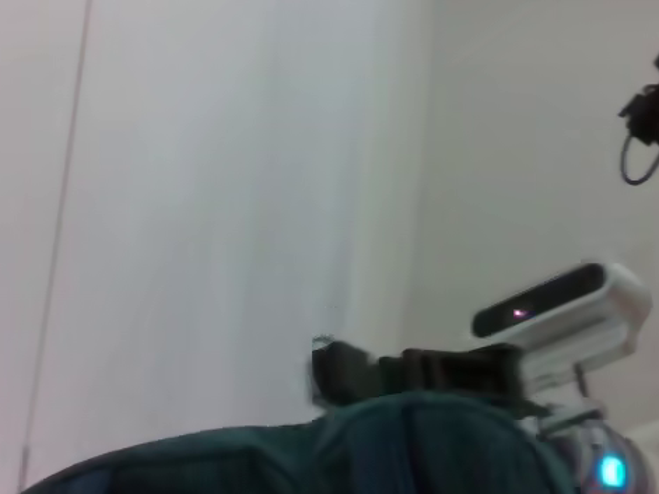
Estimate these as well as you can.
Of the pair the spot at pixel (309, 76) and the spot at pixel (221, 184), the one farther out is the spot at pixel (309, 76).
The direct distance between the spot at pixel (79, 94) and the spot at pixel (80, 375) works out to 21.7 centimeters.
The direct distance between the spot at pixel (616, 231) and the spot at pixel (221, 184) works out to 79.3 centimeters.
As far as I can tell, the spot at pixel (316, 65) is 105.3 centimeters from the camera.
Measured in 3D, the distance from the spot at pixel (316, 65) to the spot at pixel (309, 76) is 2.5 centimeters.
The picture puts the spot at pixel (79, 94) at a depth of 64.6 centimeters.
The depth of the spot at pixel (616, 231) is 139.5 centimeters.
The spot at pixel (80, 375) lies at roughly 67.4 centimeters from the camera.
